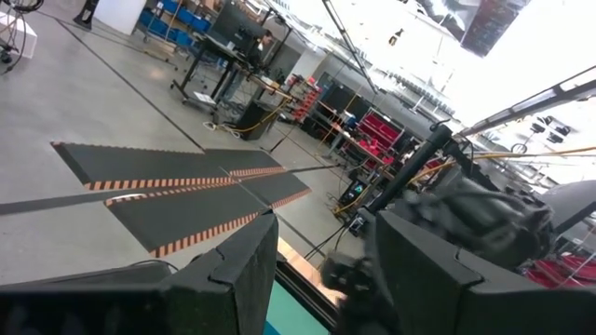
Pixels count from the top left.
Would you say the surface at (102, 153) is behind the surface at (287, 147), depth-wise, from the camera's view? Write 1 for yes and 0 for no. 0
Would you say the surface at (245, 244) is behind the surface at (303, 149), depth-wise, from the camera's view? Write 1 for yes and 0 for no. 0
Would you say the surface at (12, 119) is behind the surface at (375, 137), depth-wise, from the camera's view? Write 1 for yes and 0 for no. 0
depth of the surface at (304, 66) Close to 18.0ft.
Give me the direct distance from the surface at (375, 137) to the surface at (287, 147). Roughly 5.4ft.
